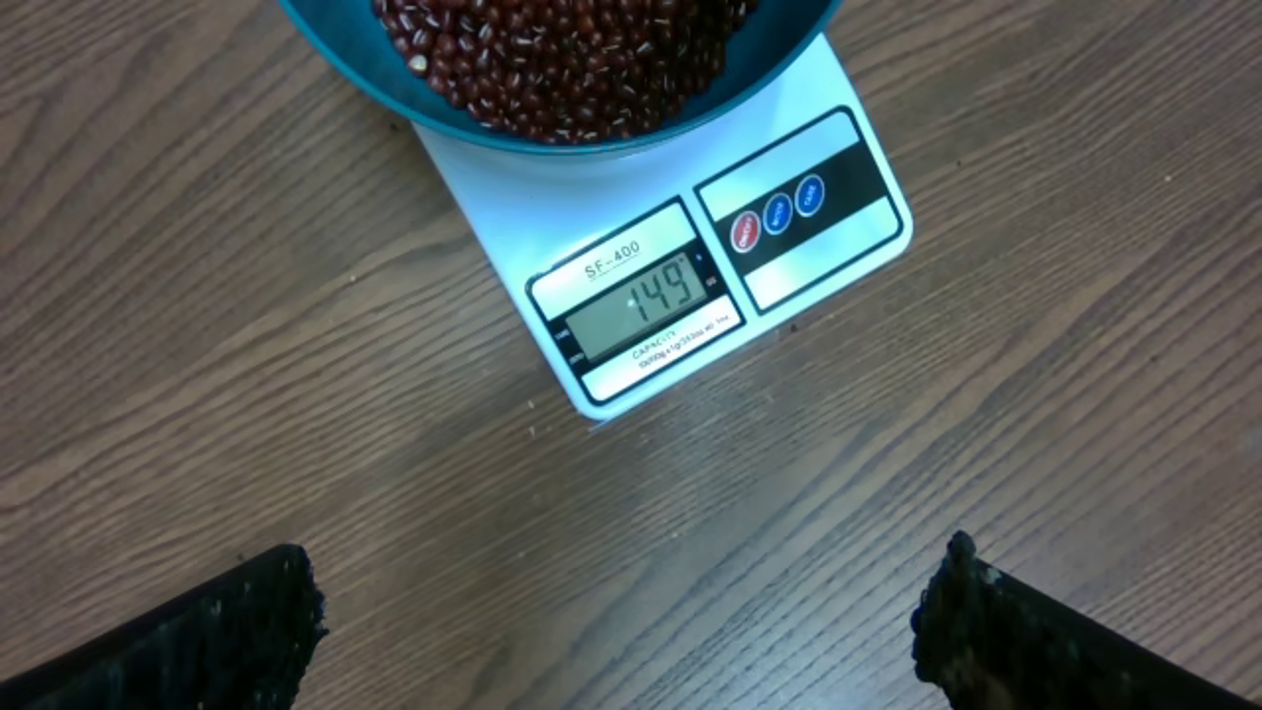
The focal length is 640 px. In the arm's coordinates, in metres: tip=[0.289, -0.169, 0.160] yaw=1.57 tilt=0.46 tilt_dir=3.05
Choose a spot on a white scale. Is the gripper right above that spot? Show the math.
White scale: at (691, 259)
Where the gripper would land: (613, 443)
Gap right in the image ≈ 0.028 m
Gap up in the image ≈ 0.072 m
Image right, in the arm's axes = (cos(yaw), sin(yaw)) = (cos(1.57), sin(1.57)) = (0.001, 1.000)
Image up, in the arm's axes = (-sin(yaw), cos(yaw)) = (-1.000, 0.001)
Move = gap right × image right + gap up × image up = 0.028 × (0.001, 1.000) + 0.072 × (-1.000, 0.001) = (-0.072, 0.028) m
New position = tip + move = (0.289, -0.169) + (-0.072, 0.028) = (0.217, -0.141) m
Length of the move = √((-0.072)² + 0.028²) = 0.077 m
Lined up (within 0.02 m)? 0.077 ≥ 0.02, so no
